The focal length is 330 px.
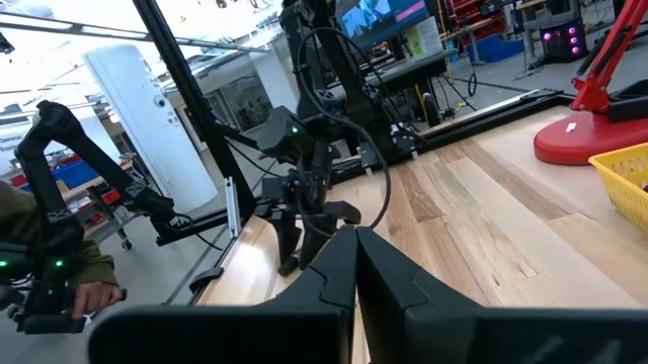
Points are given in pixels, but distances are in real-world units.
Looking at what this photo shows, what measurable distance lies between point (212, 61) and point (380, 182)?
15.713ft

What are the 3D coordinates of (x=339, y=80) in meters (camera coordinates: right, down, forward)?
(0.031, -0.218, 0.690)

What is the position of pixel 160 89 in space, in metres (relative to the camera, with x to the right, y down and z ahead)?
(-1.794, -1.045, 3.595)

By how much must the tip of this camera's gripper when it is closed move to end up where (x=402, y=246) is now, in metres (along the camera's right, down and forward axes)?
(0.093, 0.063, 0.334)

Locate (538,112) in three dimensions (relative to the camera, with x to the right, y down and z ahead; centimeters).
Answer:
(44.0, -15.0, 67.9)

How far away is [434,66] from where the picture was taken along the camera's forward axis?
1178 mm

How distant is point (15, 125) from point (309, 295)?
518.6 cm

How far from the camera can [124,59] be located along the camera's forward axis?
3.386 meters

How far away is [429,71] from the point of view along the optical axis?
1.184 meters

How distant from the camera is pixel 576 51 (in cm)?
385.2

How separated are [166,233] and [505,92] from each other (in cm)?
380.4

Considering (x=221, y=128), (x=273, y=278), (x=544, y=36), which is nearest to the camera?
(x=273, y=278)

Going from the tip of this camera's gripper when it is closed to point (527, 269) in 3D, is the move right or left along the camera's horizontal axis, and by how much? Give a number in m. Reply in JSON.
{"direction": "right", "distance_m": 0.187}

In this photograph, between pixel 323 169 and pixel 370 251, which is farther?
pixel 323 169

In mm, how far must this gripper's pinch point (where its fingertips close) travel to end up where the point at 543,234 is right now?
339

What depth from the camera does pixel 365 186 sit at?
2.253 ft

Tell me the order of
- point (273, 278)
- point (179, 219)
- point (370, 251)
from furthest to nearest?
point (179, 219), point (273, 278), point (370, 251)

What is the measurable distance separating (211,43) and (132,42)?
1.259 metres

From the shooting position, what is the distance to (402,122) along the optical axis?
2.626 ft

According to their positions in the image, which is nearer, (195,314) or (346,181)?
(195,314)

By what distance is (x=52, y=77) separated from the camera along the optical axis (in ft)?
12.589

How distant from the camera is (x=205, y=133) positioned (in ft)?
2.441

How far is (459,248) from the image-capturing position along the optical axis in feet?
1.286

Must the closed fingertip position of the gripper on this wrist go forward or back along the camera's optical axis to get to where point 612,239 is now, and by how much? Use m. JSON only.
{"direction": "forward", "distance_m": 0.205}

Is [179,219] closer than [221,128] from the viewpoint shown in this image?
No

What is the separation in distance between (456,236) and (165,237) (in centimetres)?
73.2

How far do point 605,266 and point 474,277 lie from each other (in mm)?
109
